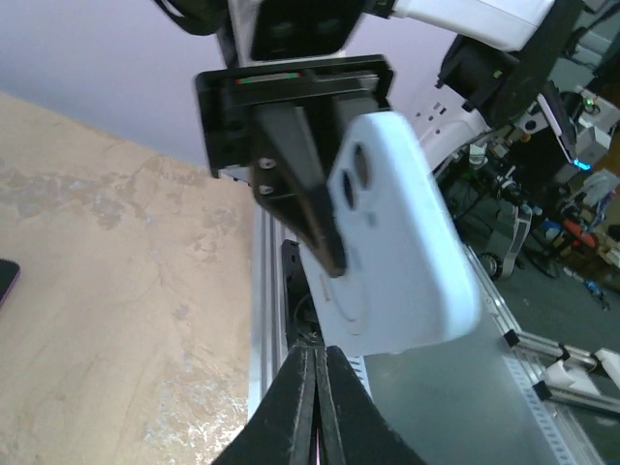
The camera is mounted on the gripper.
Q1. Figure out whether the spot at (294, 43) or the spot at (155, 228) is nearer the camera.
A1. the spot at (294, 43)

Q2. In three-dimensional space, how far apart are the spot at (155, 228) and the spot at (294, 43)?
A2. 432mm

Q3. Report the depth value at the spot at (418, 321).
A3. 111mm

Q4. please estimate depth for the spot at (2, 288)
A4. 358mm

